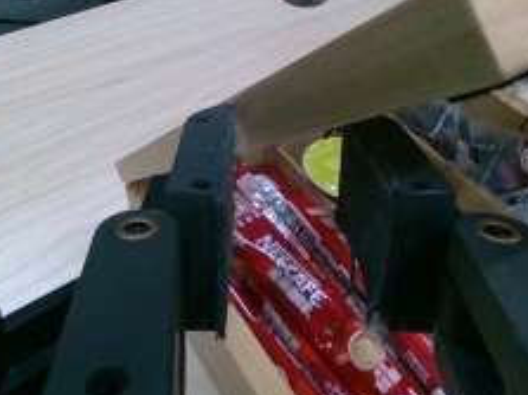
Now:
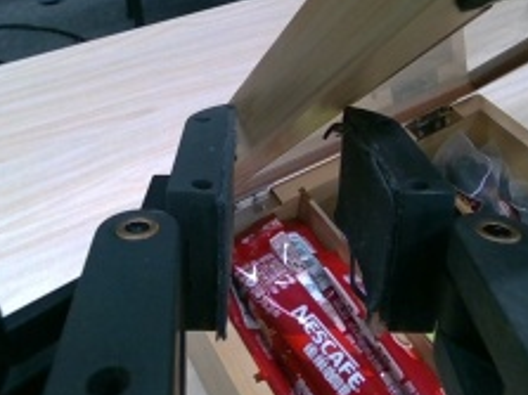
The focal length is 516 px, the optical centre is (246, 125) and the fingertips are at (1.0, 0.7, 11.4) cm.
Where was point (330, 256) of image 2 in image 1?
[295, 193]
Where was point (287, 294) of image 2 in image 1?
[253, 227]
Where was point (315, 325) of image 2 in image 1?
[278, 252]
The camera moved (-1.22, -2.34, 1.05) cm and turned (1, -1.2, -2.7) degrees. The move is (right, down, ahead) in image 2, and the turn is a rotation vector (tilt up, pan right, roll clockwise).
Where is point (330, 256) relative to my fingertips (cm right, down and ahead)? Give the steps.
Same point in image 1: (295, 193)
Lens distortion: small
Corrected for the turn = (295, 193) rotated by (-1, 1.2, 2.7) degrees = (303, 205)
Shift in y = 205 - 256 = -51 px
Pixels from centre = 205 - 125 = 80 px
Depth = (focal length * move down - pixels from centre * move ahead) / shift = (516 * (-2.34) - 80 * 1.05) / (-51) = (-1207.44 - 84) / (-51) = -1291.44 / (-51) = 25.3 cm
Right of the camera = (x - centre x) * depth / focal length = (330 - 246) * 25.3 / 516 = 4.1 cm
Down from the camera = (y - centre y) * depth / focal length = (256 - 125) * 25.3 / 516 = 6.4 cm
From the fingertips = (right, down, depth) - fingertips = (4.1, 6.4, 25.3) - (1.0, 0.7, 11.4) = (3.1, 5.7, 13.9) cm
Between the fingers? no
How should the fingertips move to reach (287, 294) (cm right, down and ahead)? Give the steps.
Same point in image 1: (253, 227)
Lens distortion: small
Corrected for the turn = (253, 227) rotated by (-1, 1.2, 2.7) degrees = (259, 237)
Shift in y = 237 - 294 = -57 px
Pixels from centre = 237 - 125 = 112 px
Depth = (focal length * move down - pixels from centre * move ahead) / shift = (516 * (-2.34) - 112 * 1.05) / (-57) = (-1207.44 - 117.6) / (-57) = -1325.04 / (-57) = 23.2 cm
Right of the camera = (x - centre x) * depth / focal length = (287 - 246) * 23.2 / 516 = 1.8 cm
Down from the camera = (y - centre y) * depth / focal length = (294 - 125) * 23.2 / 516 = 7.6 cm
From the fingertips = (right, down, depth) - fingertips = (1.8, 7.6, 23.2) - (1.0, 0.7, 11.4) = (0.8, 6.9, 11.8) cm
Between the fingers? no
